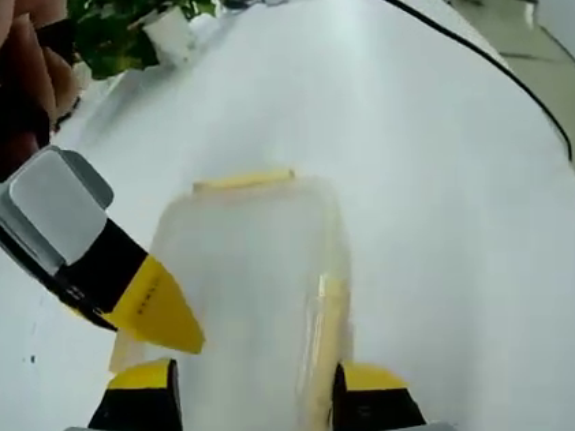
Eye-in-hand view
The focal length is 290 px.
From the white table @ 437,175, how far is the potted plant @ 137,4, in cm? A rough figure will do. 51cm
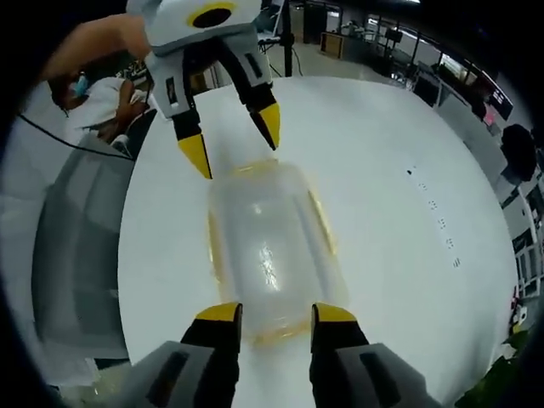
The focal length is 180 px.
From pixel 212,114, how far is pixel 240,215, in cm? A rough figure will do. 32cm
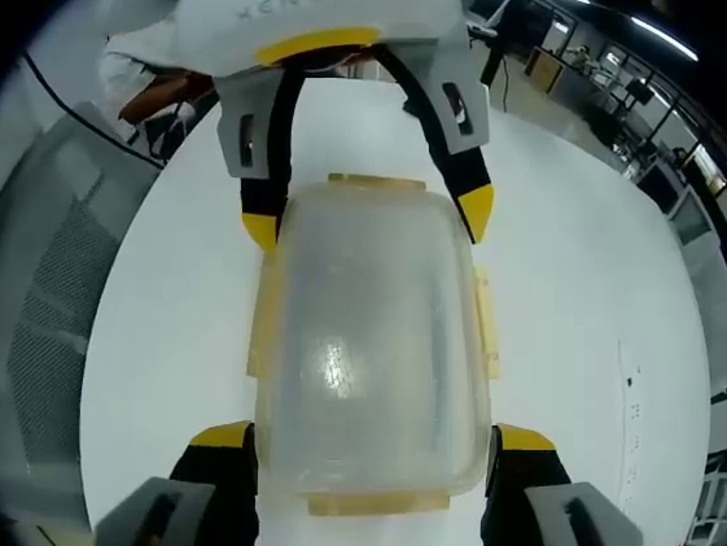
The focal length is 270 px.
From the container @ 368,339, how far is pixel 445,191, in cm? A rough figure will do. 21cm
